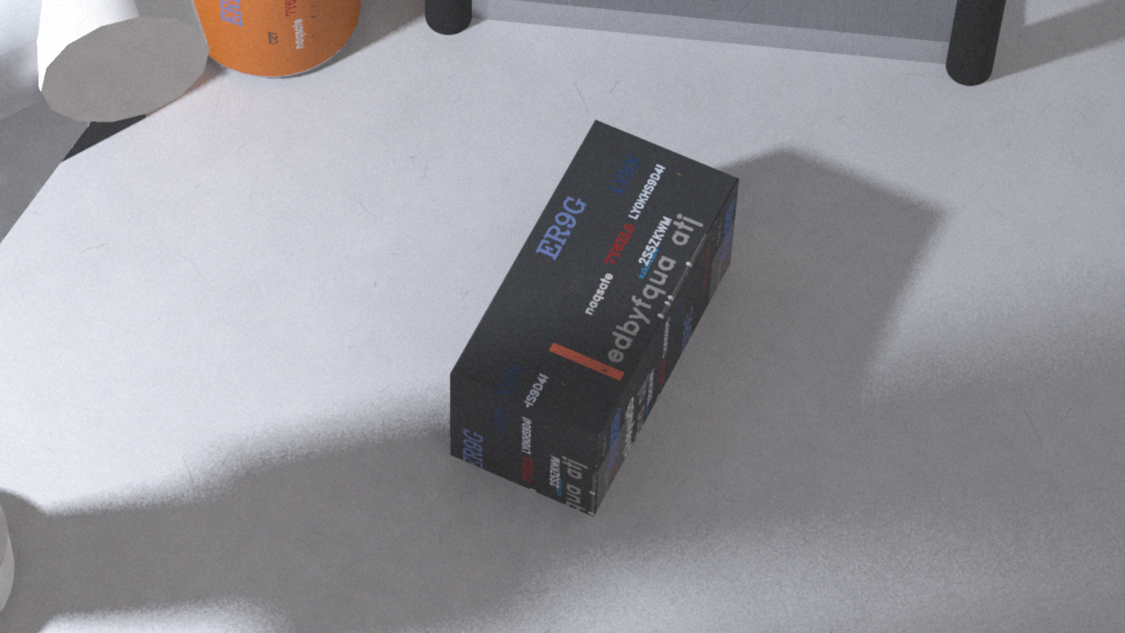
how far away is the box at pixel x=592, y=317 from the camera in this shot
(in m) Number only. 1.56
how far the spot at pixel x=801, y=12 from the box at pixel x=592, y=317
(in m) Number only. 0.20
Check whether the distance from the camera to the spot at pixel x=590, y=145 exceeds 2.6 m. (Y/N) N.
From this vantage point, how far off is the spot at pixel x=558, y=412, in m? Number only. 1.54
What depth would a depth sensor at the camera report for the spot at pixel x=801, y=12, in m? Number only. 1.70
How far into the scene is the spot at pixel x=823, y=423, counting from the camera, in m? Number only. 1.62
